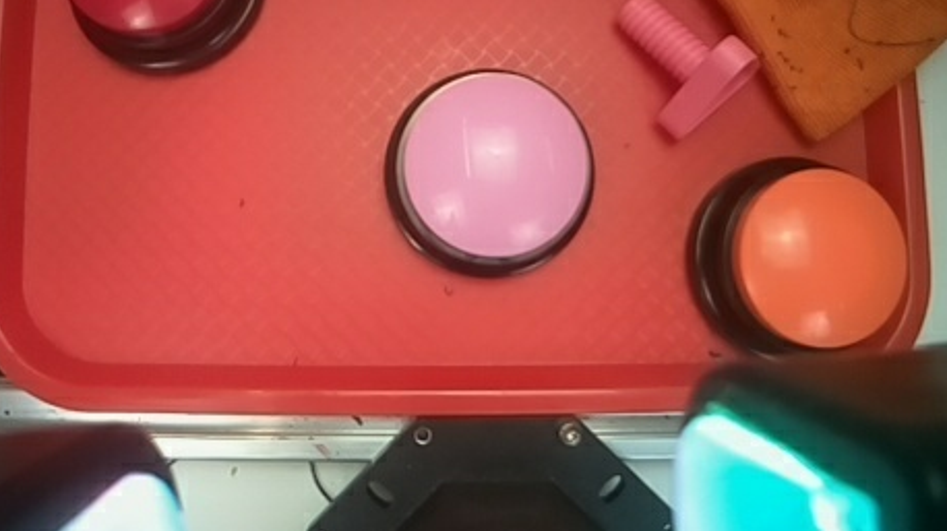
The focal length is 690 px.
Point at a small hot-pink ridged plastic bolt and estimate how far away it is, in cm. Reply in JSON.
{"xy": [710, 75], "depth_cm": 28.5}
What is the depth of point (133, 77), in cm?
31.7
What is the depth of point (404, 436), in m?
0.299
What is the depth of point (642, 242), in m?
0.312
